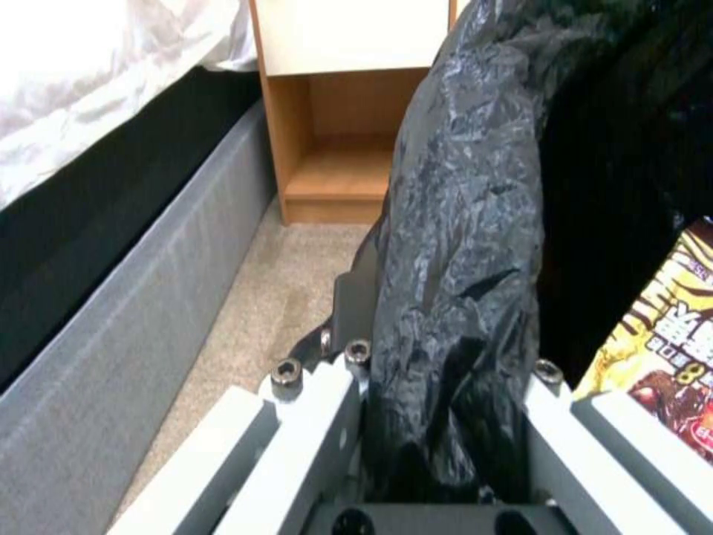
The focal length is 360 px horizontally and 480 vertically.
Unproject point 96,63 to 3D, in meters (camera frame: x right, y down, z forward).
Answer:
(-0.288, -0.170, 0.405)

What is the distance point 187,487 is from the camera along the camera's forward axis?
65 mm

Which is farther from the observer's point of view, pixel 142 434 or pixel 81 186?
pixel 142 434

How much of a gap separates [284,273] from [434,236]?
0.721m

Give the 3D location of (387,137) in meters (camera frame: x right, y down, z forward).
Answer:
(0.097, -0.279, 1.052)

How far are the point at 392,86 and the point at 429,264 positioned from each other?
101.3cm

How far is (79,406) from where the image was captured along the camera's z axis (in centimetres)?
41.8

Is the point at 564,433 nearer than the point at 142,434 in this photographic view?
Yes

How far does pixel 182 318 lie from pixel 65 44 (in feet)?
1.077

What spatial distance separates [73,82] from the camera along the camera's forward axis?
1.249 ft

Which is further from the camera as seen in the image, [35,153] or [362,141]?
[362,141]

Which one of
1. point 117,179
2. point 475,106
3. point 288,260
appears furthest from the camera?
point 288,260

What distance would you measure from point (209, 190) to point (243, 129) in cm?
21.1

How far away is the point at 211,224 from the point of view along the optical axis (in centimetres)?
68.0

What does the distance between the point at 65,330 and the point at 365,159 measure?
0.707m

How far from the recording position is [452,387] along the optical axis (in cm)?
8.1

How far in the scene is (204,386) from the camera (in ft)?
1.988

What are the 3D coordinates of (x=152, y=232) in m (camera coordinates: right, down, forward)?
(-0.315, -0.039, 0.569)

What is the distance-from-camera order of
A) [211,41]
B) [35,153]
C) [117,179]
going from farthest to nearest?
[211,41] → [117,179] → [35,153]

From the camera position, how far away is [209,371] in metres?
0.627

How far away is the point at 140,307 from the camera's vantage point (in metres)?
0.503

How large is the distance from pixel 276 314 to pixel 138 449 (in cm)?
27.9

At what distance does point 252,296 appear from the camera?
749 mm
